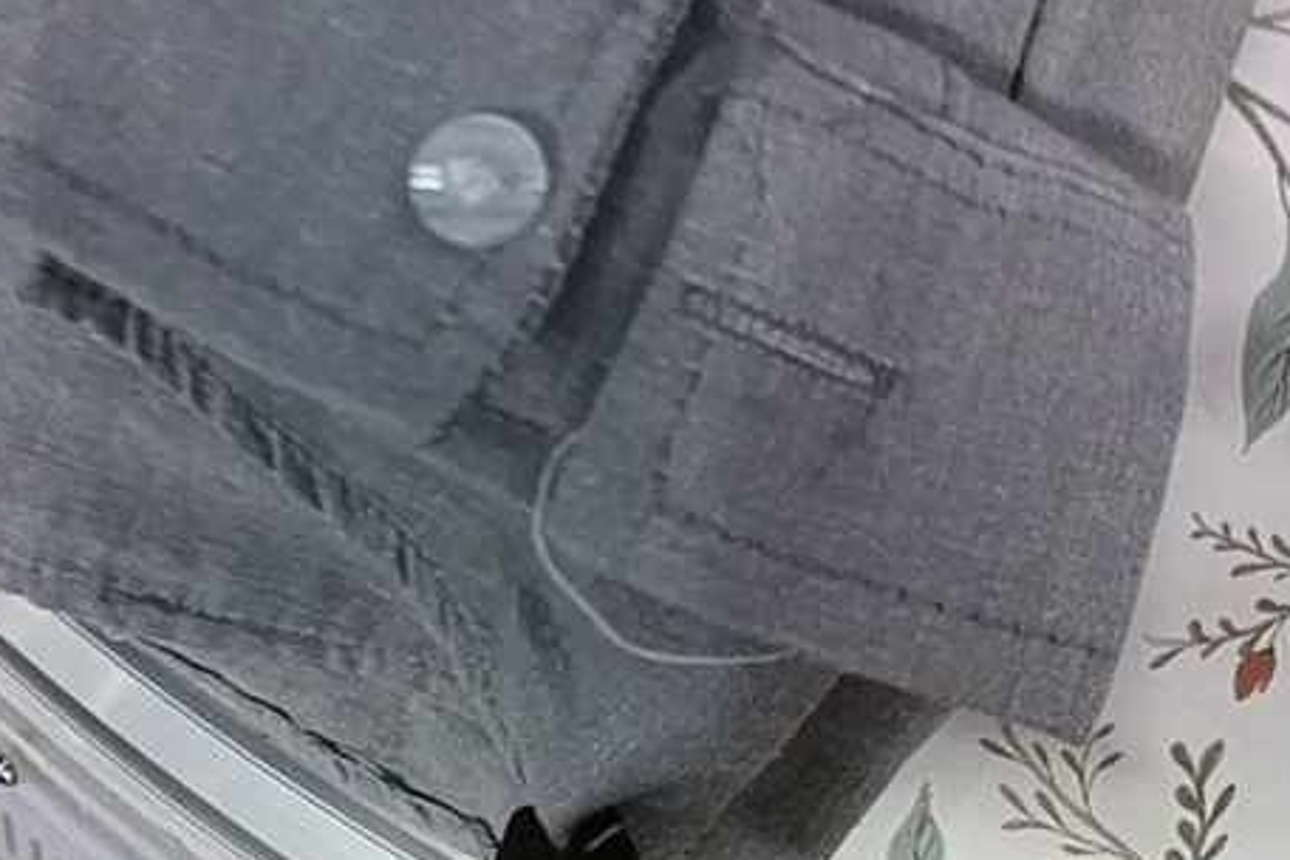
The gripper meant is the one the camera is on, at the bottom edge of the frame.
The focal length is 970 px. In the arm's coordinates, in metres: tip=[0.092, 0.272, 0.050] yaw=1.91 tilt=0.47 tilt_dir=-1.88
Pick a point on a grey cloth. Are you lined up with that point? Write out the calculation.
Grey cloth: at (810, 394)
Where the gripper would land: (678, 667)
Error right in the image ≈ 0.023 m
Error up in the image ≈ 0.049 m
Image right, in the arm's axes = (cos(yaw), sin(yaw)) = (cos(1.91), sin(1.91)) = (-0.333, 0.943)
Image up, in the arm's axes = (-sin(yaw), cos(yaw)) = (-0.943, -0.333)
Move = error right × image right + error up × image up = 0.023 × (-0.333, 0.943) + 0.049 × (-0.943, -0.333) = (-0.054, 0.005) m
Goal = tip + move = (0.092, 0.272) + (-0.054, 0.005) = (0.038, 0.277) m
Length of the move = √((-0.054)² + 0.005²) = 0.054 m
Lined up (within 0.02 m)? 0.054 ≥ 0.02, so no
